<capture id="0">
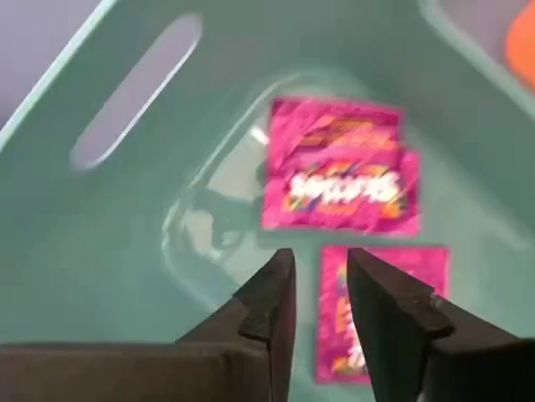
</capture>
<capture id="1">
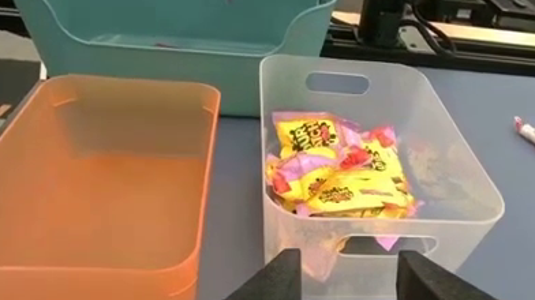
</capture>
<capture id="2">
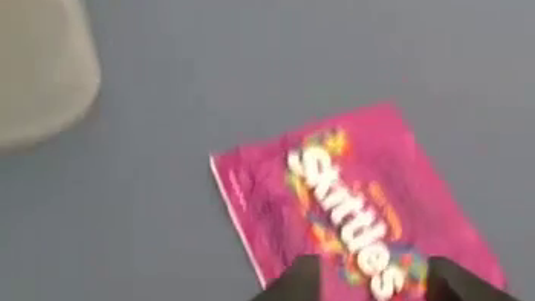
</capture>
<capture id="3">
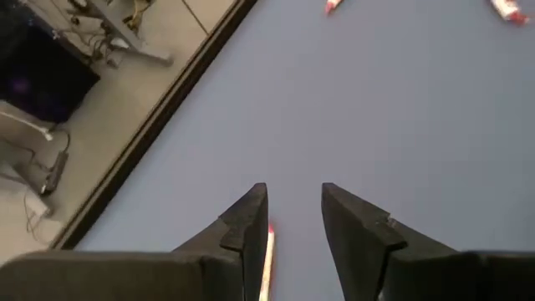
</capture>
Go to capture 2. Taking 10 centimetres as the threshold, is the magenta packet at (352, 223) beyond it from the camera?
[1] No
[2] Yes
2
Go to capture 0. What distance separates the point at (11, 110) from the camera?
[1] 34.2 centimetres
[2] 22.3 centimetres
2
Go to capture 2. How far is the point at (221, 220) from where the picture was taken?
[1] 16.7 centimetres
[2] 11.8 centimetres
1
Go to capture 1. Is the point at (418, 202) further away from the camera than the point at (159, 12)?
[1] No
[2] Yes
1
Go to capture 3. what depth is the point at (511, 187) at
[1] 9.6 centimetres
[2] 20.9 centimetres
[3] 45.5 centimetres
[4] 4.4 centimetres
2
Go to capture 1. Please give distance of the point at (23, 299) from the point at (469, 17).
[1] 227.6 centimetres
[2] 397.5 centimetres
1
